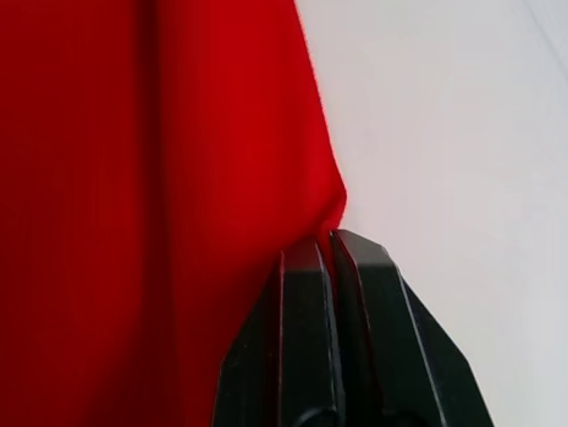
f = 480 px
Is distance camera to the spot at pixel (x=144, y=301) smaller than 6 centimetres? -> no
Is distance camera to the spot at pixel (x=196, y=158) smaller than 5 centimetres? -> no
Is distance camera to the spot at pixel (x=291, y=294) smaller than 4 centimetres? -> no
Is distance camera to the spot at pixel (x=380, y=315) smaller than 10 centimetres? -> yes
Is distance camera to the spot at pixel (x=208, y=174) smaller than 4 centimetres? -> no
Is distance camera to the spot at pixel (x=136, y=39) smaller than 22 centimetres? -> yes
